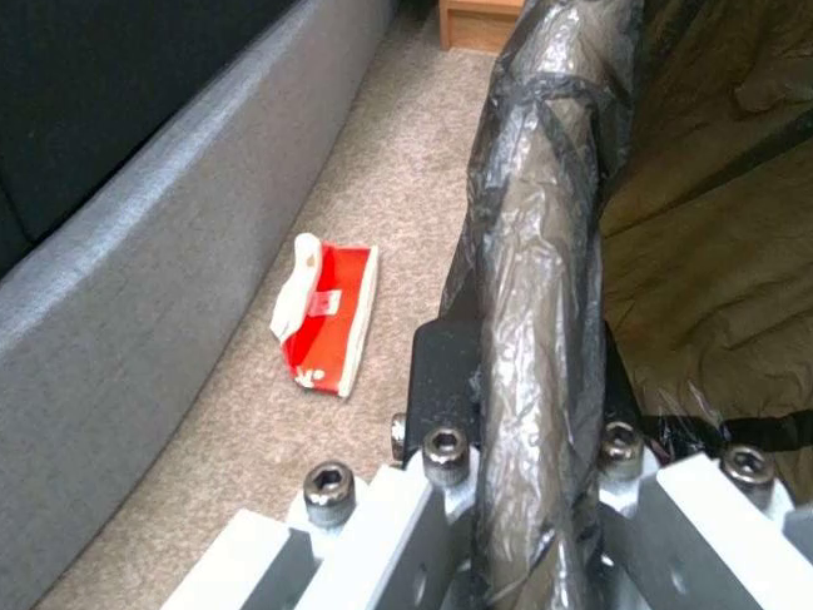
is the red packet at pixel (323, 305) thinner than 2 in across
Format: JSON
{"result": false}
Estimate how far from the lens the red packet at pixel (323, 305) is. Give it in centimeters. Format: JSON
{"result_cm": 64.7}
